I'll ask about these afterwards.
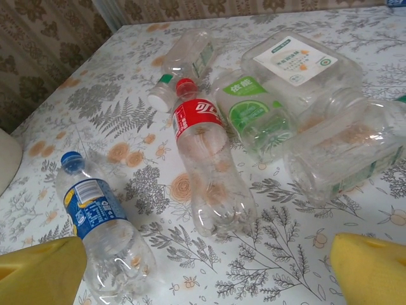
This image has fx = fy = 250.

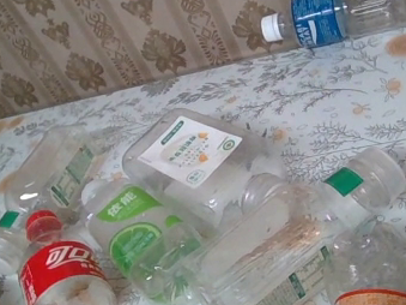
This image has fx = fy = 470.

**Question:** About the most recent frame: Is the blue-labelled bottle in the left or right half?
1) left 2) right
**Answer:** 2) right

